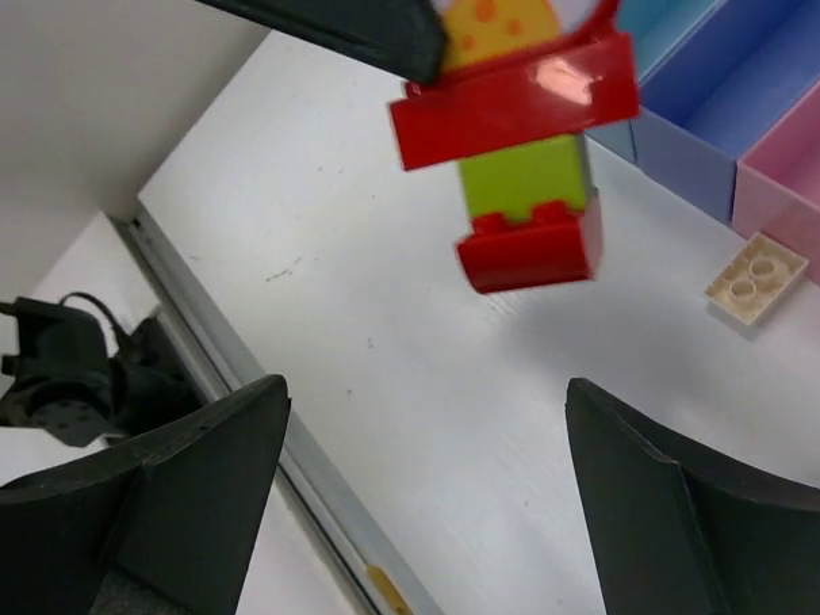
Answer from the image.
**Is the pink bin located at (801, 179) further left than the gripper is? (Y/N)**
N

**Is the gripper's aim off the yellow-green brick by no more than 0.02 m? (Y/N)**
N

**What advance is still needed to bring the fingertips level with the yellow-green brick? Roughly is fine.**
0.04 m ahead.

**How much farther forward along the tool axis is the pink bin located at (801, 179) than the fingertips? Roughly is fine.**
The pink bin located at (801, 179): 0.19 m.

